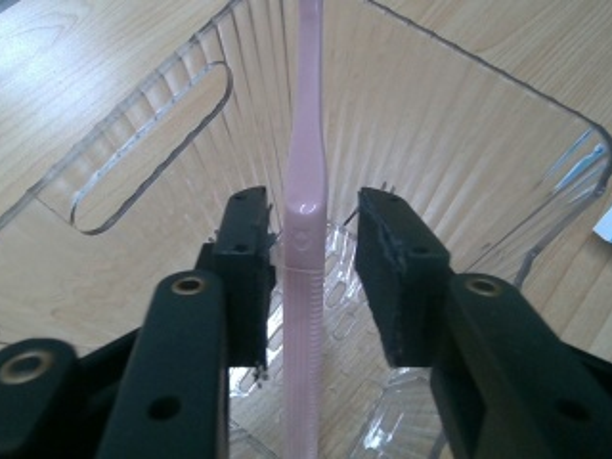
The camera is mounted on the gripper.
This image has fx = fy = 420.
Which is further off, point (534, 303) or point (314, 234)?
point (534, 303)
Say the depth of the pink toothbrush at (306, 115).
10.3 cm
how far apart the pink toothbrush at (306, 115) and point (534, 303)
14.0 cm
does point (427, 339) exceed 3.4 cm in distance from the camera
yes
